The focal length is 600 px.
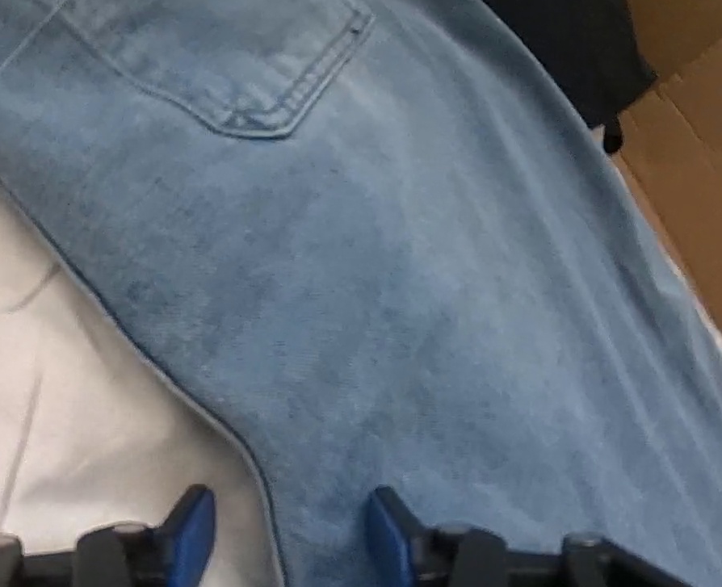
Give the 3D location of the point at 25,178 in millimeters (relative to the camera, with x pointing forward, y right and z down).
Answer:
(136, -86, -32)

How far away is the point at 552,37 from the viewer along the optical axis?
0.328 m

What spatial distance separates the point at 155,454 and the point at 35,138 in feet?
0.295

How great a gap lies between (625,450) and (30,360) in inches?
9.54

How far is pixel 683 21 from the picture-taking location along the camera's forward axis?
0.522 m

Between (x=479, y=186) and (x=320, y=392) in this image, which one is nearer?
(x=320, y=392)

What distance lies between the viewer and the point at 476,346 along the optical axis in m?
0.210

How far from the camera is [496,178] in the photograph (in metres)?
0.280

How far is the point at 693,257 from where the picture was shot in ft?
1.882

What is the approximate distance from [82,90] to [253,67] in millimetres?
72

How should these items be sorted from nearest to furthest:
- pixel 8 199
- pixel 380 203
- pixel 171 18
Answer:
pixel 8 199 < pixel 171 18 < pixel 380 203

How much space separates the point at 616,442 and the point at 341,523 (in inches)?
6.11

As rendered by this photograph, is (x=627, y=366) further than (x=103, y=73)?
Yes

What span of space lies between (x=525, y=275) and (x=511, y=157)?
7.2 centimetres

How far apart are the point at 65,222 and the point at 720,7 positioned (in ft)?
2.132

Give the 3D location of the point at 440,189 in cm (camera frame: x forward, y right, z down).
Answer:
(24.4, 3.3, -4.3)

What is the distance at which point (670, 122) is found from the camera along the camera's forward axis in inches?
22.51

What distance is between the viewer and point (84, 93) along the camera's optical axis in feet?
0.501

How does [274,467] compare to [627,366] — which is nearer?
[274,467]

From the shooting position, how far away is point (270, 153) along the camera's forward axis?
193 mm

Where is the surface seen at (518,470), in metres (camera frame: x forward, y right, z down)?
(0.197, 0.056, 0.060)

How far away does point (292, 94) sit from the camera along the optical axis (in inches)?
8.42

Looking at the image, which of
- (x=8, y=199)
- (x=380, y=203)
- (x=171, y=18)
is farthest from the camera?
(x=380, y=203)
